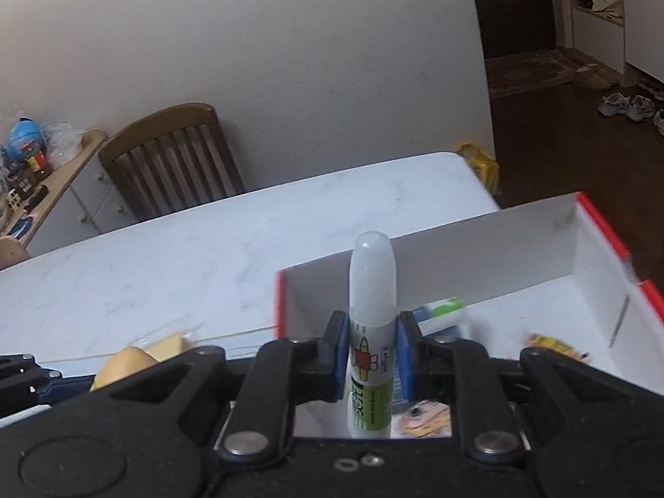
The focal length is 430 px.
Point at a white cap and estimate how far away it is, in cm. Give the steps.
Location: (374, 299)
Opposite edges: (373, 231), (373, 326)
Size in the image = 326 - 231 = 95 px
Physical size ≈ 2.9 cm
Distance = focal length × physical size / size in the image = 430 × 2.9 / 95 = 13.1 cm
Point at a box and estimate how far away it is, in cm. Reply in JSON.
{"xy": [545, 265], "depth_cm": 39.2}
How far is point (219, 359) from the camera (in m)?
0.086
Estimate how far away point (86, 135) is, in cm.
117.2
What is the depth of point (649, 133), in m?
1.803
